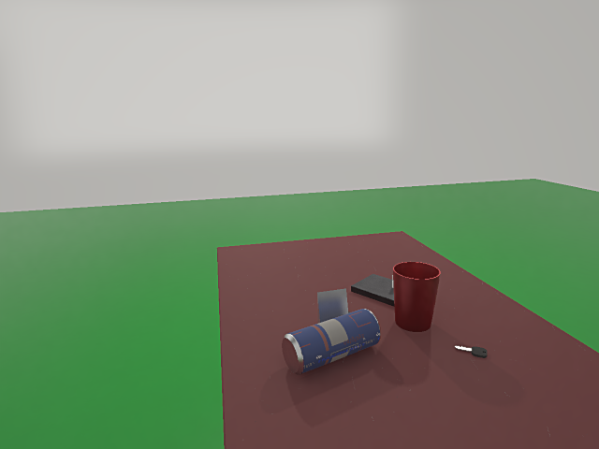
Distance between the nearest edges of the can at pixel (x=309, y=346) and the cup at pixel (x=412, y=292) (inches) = 2.4
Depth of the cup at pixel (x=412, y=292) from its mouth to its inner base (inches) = 3.5
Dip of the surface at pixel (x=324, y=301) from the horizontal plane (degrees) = 73
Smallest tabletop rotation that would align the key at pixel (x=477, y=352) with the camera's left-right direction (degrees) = 23
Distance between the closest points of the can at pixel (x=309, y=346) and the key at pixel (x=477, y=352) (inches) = 4.2
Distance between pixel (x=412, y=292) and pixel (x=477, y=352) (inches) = 4.6
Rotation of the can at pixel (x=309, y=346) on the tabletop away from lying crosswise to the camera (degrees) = 30
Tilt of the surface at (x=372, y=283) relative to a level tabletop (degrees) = 0
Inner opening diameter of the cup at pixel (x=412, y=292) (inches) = 2.6
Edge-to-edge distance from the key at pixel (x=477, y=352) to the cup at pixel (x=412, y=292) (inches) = 2.1
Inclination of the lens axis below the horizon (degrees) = 16
